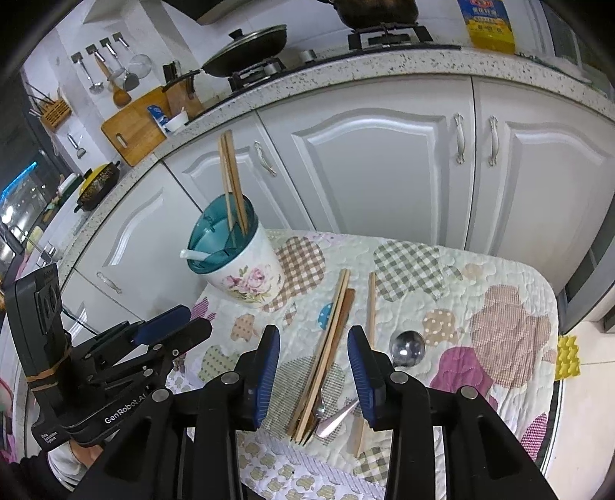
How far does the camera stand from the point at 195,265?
29.7 cm

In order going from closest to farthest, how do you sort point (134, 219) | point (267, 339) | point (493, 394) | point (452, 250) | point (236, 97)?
point (267, 339) < point (493, 394) < point (452, 250) < point (236, 97) < point (134, 219)

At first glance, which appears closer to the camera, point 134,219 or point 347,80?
point 347,80

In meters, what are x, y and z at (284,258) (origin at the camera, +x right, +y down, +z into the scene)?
(-0.044, -0.025, 0.409)

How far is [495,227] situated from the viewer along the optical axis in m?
0.446

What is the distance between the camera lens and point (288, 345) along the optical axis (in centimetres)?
30.6

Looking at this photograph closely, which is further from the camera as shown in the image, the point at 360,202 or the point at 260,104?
the point at 360,202

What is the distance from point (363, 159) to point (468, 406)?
49.9 centimetres

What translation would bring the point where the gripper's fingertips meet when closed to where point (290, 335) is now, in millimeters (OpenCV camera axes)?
(-28, 49, 185)

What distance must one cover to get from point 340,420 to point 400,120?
1.591 ft

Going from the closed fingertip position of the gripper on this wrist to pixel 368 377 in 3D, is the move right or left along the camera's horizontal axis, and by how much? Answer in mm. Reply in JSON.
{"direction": "right", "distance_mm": 21}

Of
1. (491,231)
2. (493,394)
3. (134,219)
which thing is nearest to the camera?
(493,394)

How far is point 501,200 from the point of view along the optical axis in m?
0.383

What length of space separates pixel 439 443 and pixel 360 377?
189 mm

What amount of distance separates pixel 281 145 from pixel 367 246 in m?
0.331

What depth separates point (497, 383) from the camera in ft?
0.578

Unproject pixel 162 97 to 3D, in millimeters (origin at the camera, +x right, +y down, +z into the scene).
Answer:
(-698, -831, 724)

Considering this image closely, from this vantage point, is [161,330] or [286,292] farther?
[286,292]

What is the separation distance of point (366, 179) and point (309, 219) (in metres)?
0.234

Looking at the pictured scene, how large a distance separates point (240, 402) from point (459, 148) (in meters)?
0.495

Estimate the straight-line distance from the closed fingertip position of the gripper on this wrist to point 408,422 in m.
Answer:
0.079

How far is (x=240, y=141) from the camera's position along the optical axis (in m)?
0.509

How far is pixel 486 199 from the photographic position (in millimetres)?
401

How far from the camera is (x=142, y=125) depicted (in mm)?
705

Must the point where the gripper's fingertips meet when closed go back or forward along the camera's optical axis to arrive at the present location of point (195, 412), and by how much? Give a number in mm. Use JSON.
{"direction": "back", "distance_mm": 65}

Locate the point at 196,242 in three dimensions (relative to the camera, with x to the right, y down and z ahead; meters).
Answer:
(-0.173, -0.046, 0.331)

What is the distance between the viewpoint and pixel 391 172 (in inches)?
18.08
